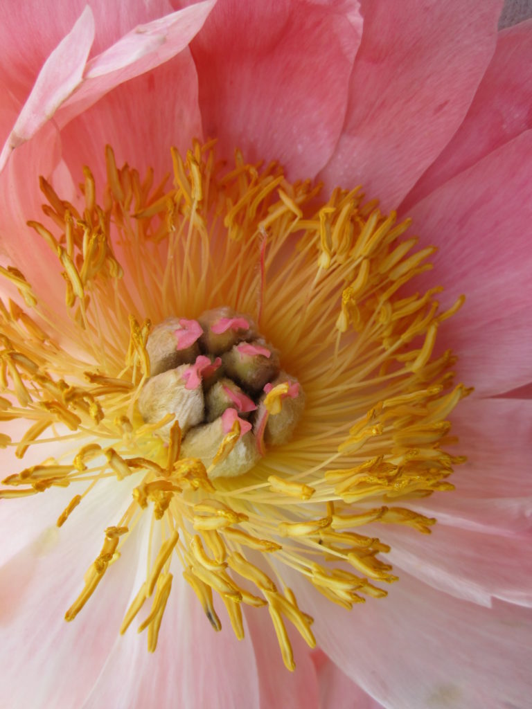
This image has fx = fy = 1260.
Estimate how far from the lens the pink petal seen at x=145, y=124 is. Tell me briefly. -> The pink petal seen at x=145, y=124 appears at a camera distance of 17.3 centimeters.
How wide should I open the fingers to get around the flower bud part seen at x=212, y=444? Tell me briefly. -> To grasp the flower bud part seen at x=212, y=444, the gripper must open about 1.0 centimeters.
